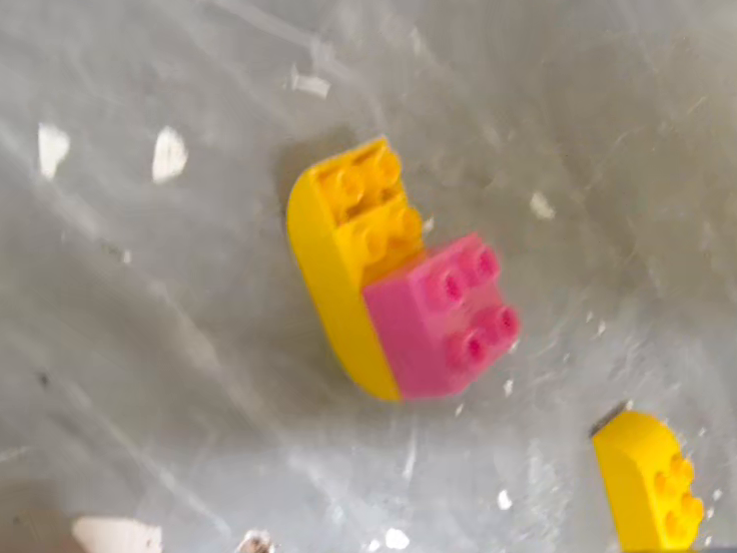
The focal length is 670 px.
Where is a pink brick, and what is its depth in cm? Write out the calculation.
Position in the image: (442, 317)
Edge pixels: (422, 259), (471, 382)
Apparent span = sqrt((471 - 422)**2 + (382 - 259)**2) = 132 px
Physical span ~ 3.1 cm
Distance from the camera = focal length * physical span / apparent span = 670 * 3.1 / 132 = 15.7 cm
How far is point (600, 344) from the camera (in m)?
0.290
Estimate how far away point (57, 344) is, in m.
0.148
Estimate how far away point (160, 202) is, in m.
0.168
